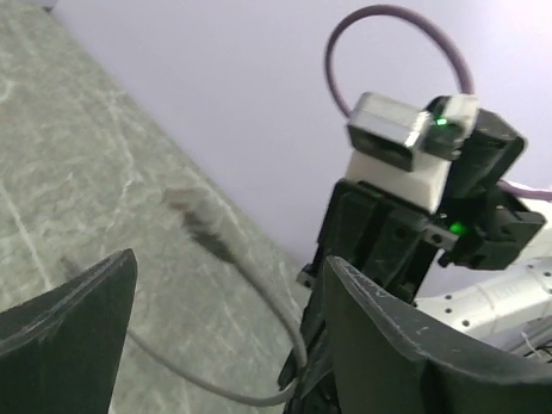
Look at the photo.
Input: Compute the depth difference, the point at (296, 203) minus the point at (541, 54). Answer in centimeters.
Output: 14.0 centimeters.
Input: Checking: how far is the point at (250, 55) from my camera right now, in centimeters?
Output: 78.3 centimeters.
Input: Quick one: depth of the point at (138, 128), in centimeters?
Output: 74.1 centimeters.
Input: how far between the point at (53, 282) and the point at (250, 55)
Answer in centimeters.
Output: 52.3 centimeters.
